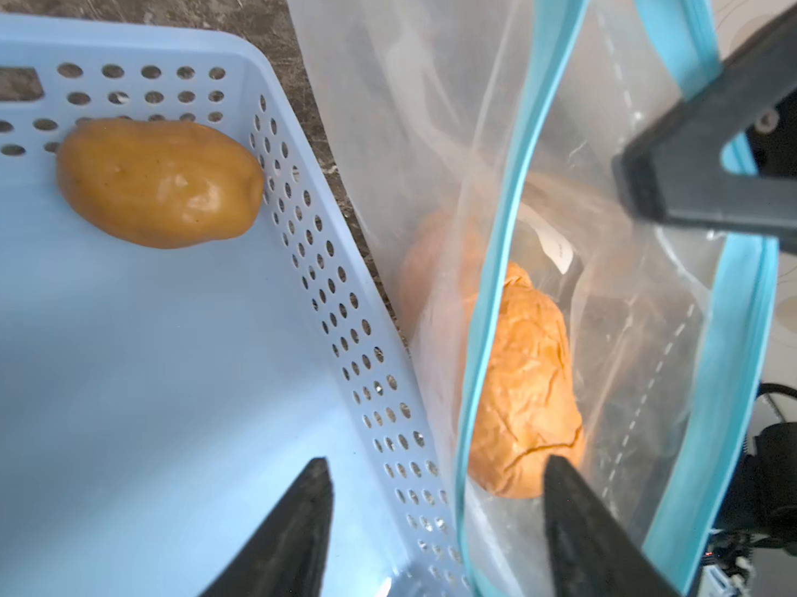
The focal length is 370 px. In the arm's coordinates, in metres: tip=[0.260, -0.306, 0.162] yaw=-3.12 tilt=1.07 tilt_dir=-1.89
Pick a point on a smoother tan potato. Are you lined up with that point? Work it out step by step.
Smoother tan potato: pixel (163, 184)
Going straight down, the gripper lands at: (300, 480)
Gap right in the image: about -0.098 m
Gap up in the image: about 0.121 m
Image right, in the arm's axes = (cos(yaw), sin(yaw)) = (cos(-3.12), sin(-3.12)) = (-1.000, -0.022)
Image up, in the arm's axes = (-sin(yaw), cos(yaw)) = (0.022, -1.000)
Move = gap right * image right + gap up * image up = -0.098 * (-1.000, -0.022) + 0.121 * (0.022, -1.000) = (0.101, -0.119) m
New position = tip + move = (0.260, -0.306) + (0.101, -0.119) = (0.361, -0.425) m
Distance to move = sqrt(0.101^2 + (-0.119)^2) = 0.156 m
Lined up (within 0.02 m)? 0.156 >= 0.02, so no
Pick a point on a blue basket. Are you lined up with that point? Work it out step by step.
Blue basket: pixel (142, 383)
Going straight down, the gripper lands at: (300, 480)
Gap right in the image: about -0.086 m
Gap up in the image: about 0.041 m
Image right, in the arm's axes = (cos(yaw), sin(yaw)) = (cos(-3.12), sin(-3.12)) = (-1.000, -0.022)
Image up, in the arm's axes = (-sin(yaw), cos(yaw)) = (0.022, -1.000)
Move = gap right * image right + gap up * image up = -0.086 * (-1.000, -0.022) + 0.041 * (0.022, -1.000) = (0.087, -0.039) m
New position = tip + move = (0.260, -0.306) + (0.087, -0.039) = (0.347, -0.345) m
Distance to move = sqrt(0.087^2 + (-0.039)^2) = 0.095 m
Lined up (within 0.02 m)? 0.095 >= 0.02, so no
